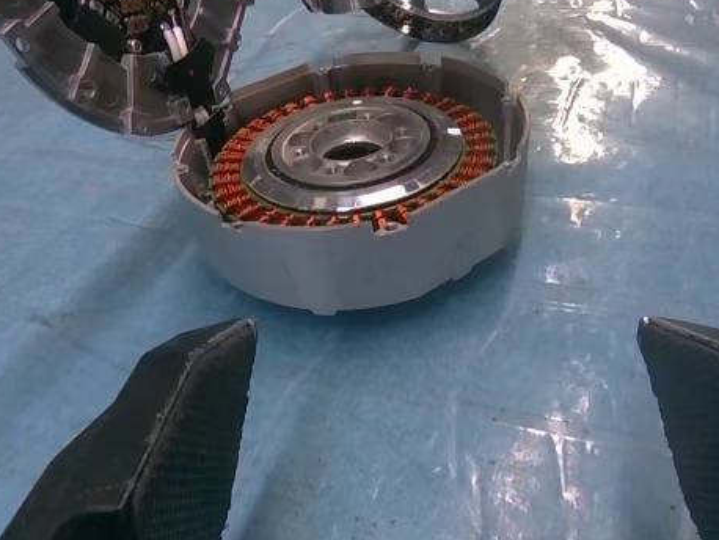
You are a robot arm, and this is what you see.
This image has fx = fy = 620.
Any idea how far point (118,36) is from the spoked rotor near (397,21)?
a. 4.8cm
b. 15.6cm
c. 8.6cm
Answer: b.
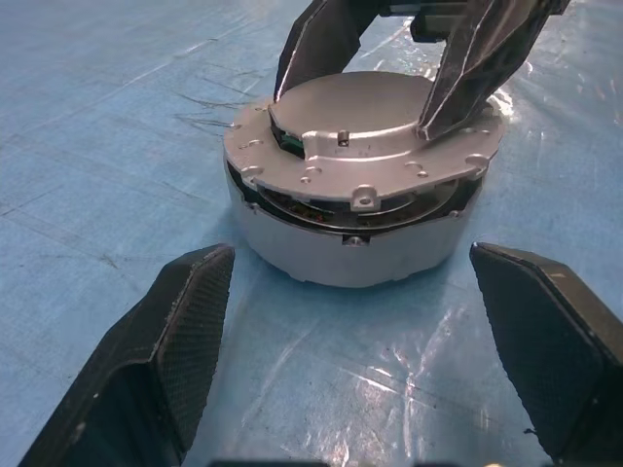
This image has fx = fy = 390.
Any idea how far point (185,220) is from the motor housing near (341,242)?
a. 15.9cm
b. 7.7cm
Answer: b.
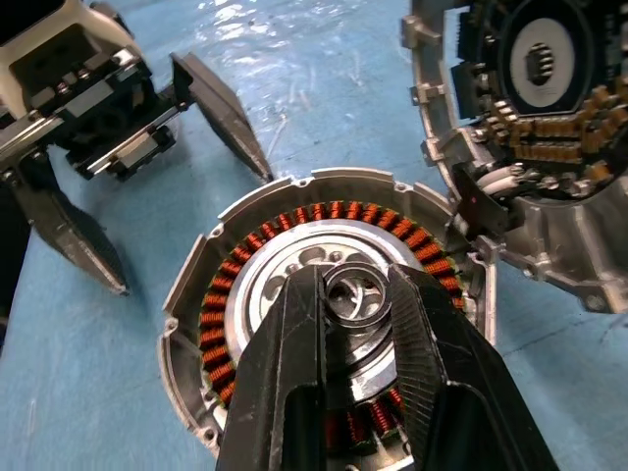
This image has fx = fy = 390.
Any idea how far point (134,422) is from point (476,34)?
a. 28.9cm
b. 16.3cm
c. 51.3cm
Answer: b.
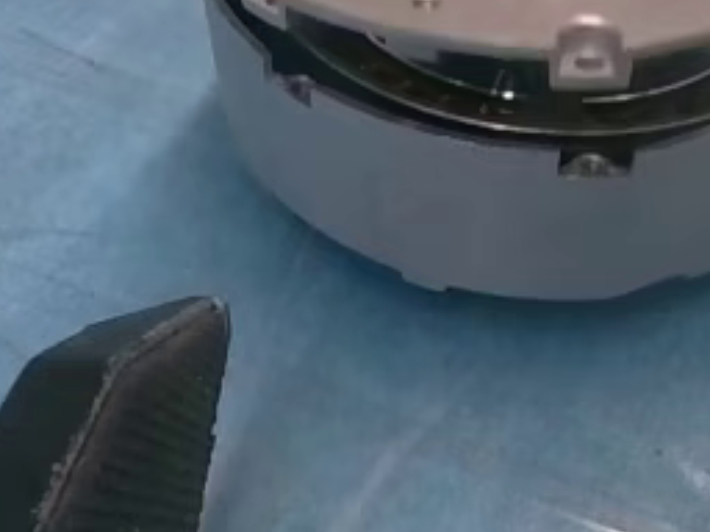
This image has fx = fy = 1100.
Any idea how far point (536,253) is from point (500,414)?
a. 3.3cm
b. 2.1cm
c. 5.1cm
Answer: b.
